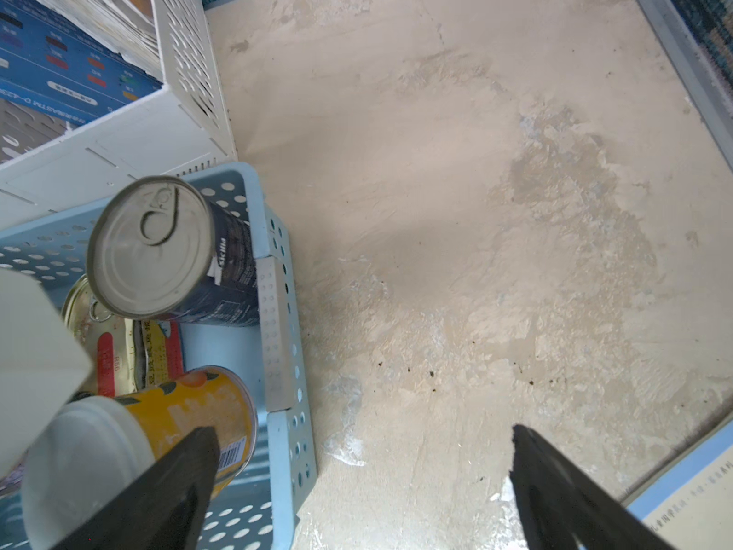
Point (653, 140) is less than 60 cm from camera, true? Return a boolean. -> True
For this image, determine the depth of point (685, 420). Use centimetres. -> The camera is 20.1 cm from point (685, 420).
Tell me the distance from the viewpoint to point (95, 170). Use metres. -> Its depth is about 0.255 m.
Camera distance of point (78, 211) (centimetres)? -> It's about 21.3 cm away.
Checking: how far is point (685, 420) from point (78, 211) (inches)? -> I'd say 16.7 in.
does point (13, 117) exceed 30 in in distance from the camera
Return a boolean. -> False
